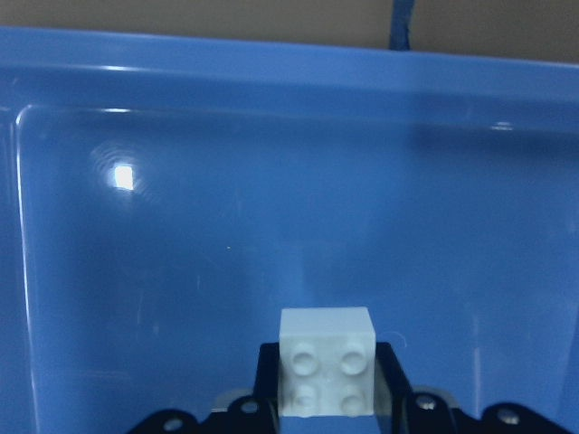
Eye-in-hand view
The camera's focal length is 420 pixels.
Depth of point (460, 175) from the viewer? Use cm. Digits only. 18.6
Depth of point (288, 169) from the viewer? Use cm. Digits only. 18.2
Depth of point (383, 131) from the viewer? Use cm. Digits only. 18.1
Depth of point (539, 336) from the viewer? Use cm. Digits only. 20.5
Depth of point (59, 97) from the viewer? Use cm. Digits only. 16.8
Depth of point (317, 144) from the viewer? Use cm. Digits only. 18.0
